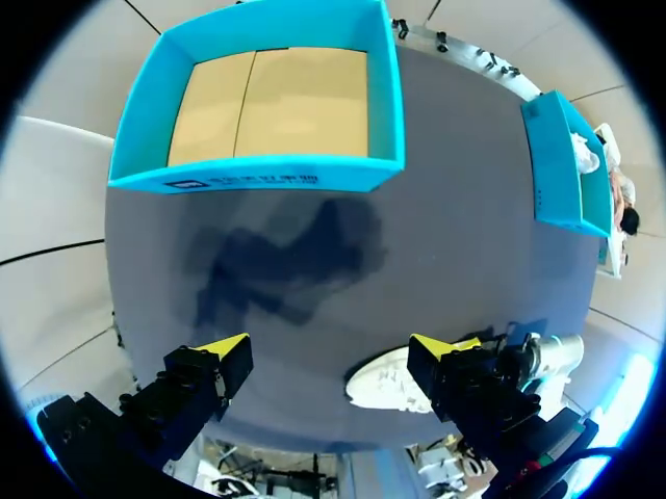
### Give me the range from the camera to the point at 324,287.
I'd estimate 34 centimeters.

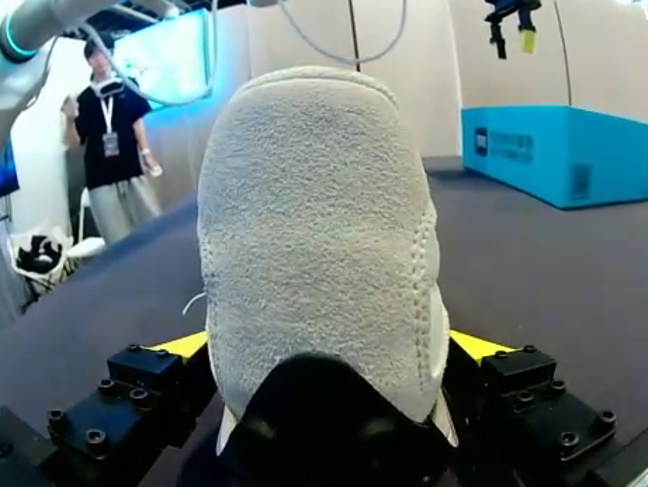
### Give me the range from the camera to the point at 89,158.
I'd estimate 114 centimeters.

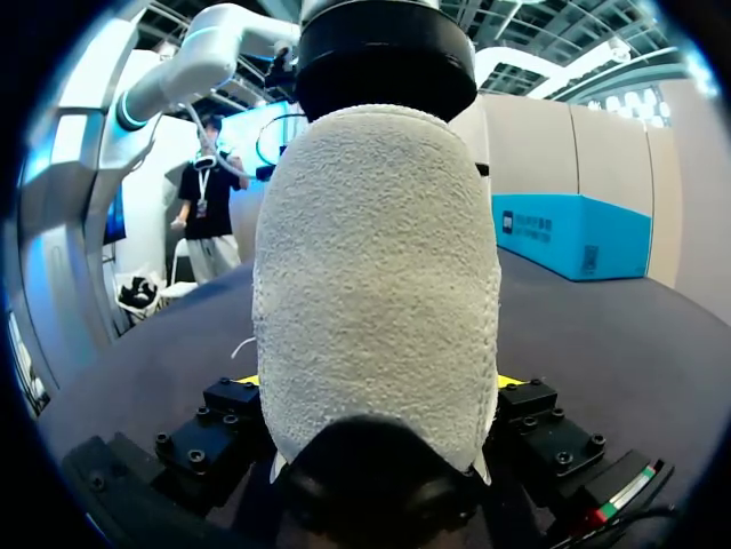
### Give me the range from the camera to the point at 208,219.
I'd estimate 116 centimeters.

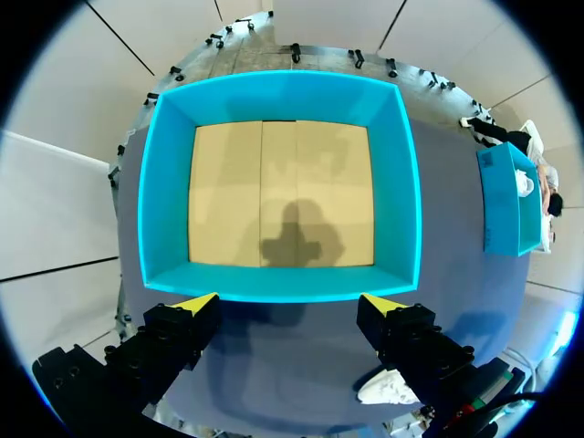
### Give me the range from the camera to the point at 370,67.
I'd estimate 121 centimeters.

